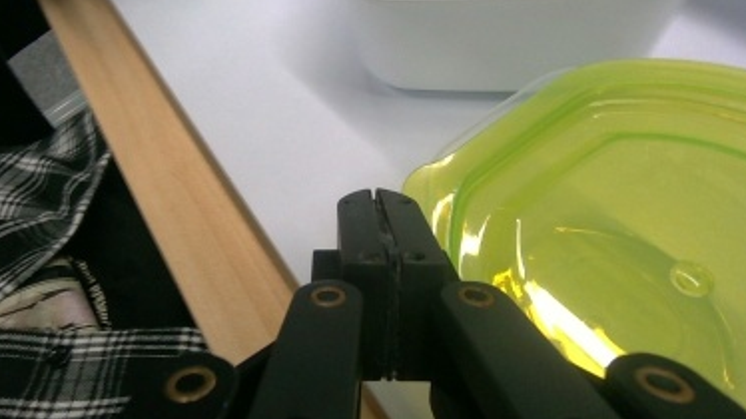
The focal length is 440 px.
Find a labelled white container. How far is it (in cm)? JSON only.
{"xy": [469, 26], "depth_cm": 15.1}
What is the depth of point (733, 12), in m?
0.179
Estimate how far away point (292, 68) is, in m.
0.217
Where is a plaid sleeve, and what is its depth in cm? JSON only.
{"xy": [0, 208], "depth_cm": 27.2}
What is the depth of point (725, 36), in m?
0.175
